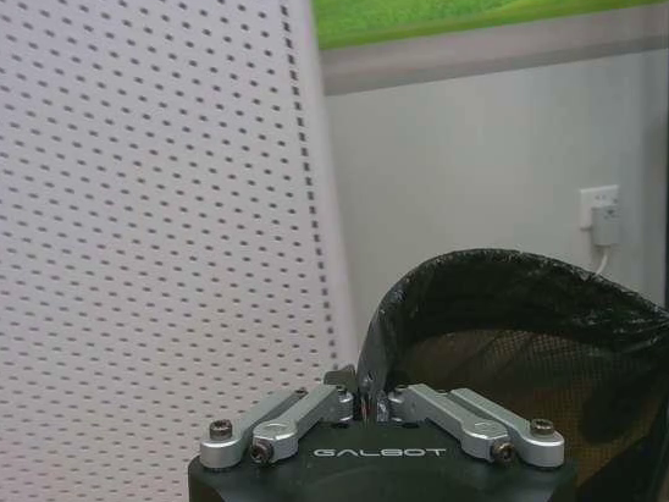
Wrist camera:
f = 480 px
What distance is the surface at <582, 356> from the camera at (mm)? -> 280
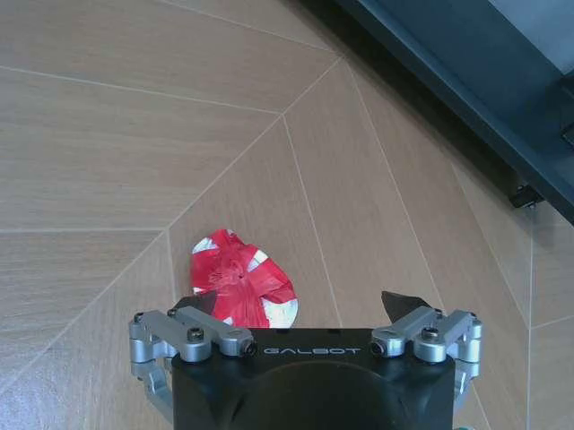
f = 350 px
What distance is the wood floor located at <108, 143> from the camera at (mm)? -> 290
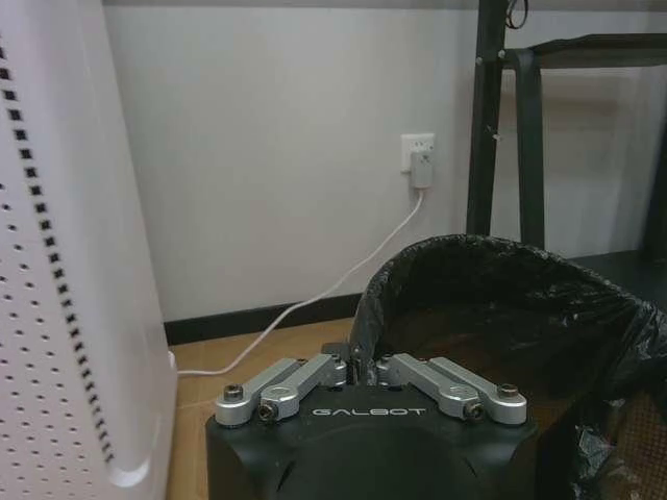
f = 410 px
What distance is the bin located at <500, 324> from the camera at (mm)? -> 284
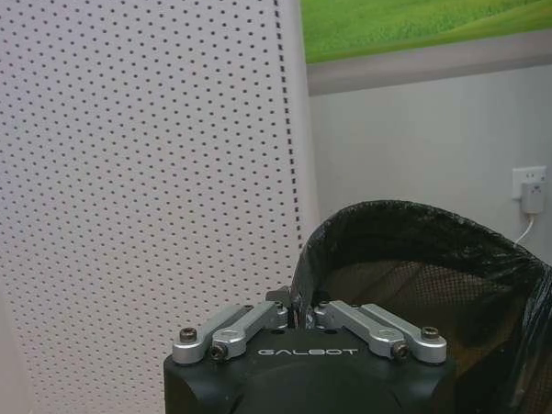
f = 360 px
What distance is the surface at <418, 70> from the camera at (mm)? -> 962
